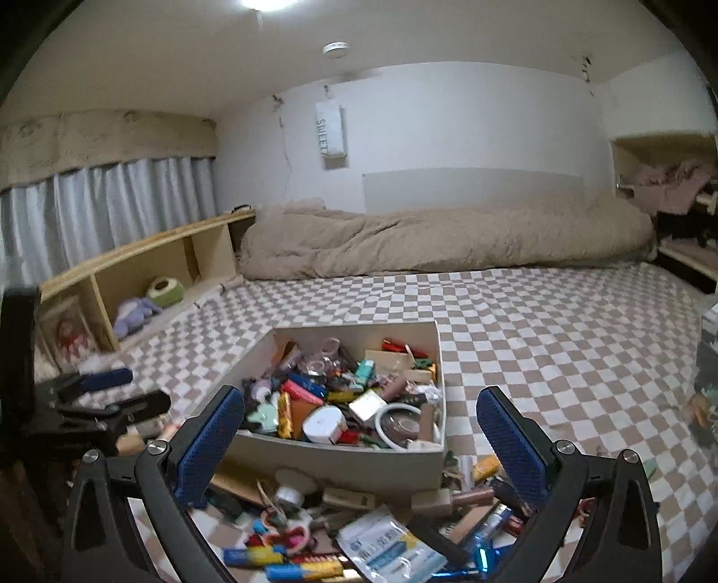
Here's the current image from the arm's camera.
Need the camera-distance difference: the point at (480, 529) minus the point at (220, 412). (Unit: cm) Tell me briefly.
=> Depth difference is 10.6 centimeters.
Which sits in front relative to the camera, the white packet at pixel (385, 542) or the point at (322, 179)? Tell me briefly.
=> The white packet at pixel (385, 542) is in front.
Is it the point at (235, 421) or the point at (335, 120) that's closer to the camera? Tell me briefly.
=> It's the point at (235, 421).
distance from the point at (220, 412) to the white packet at pixel (385, 542)? (Unit: cm) Tell me briefly.
=> Just about 23.2 centimeters.
Depth to the point at (331, 209), please. (Unit: cm) Tell me briefly.
=> The point at (331, 209) sits about 125.0 centimeters away.
What is the distance between the camera and the point at (329, 131)? (Unit: cm) Tell me briefly.
=> The camera is 107.2 centimeters from the point at (329, 131).
The point at (480, 529) to the point at (335, 120), how far? (Unit: cm) Tell me briefly.
=> It comes to 139.5 centimeters.
